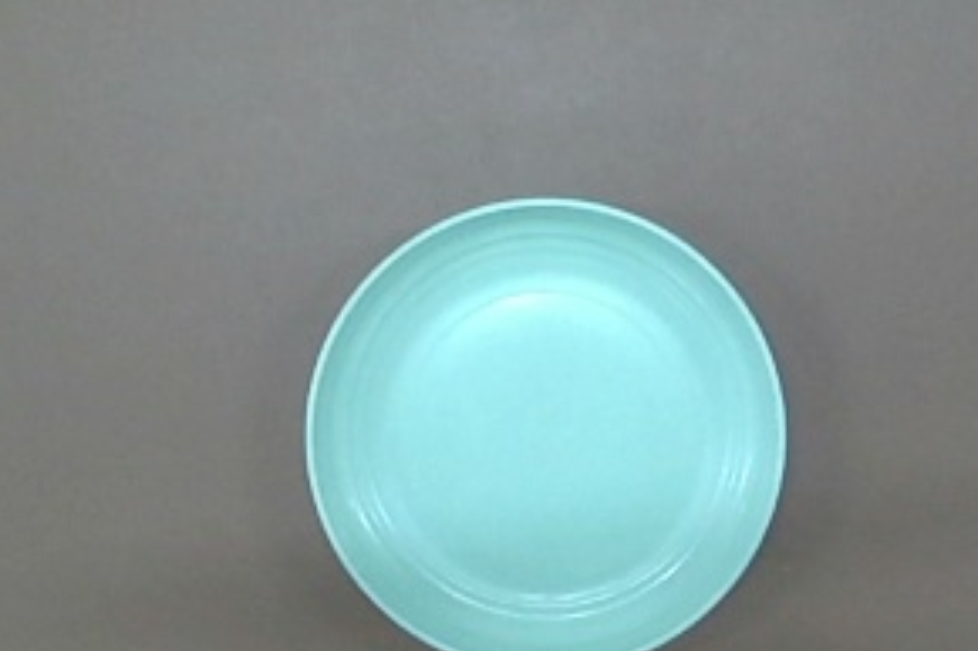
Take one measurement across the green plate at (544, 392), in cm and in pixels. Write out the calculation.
Real size ≈ 19.6 cm
Edges: (308, 436), (784, 436)
Size in pixels = 784 − 308 = 476 px
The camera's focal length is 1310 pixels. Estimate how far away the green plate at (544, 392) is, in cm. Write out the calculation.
Distance from the camera = focal length × real size ÷ size in pixels = 1310 × 19.6 ÷ 476 = 53.9 cm
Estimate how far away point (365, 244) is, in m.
0.558
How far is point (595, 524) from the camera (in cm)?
56.1
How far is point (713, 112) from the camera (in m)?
0.551
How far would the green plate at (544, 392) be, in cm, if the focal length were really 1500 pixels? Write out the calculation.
Distance from the camera = focal length × real size ÷ size in pixels = 1500 × 19.6 ÷ 476 = 61.8 cm
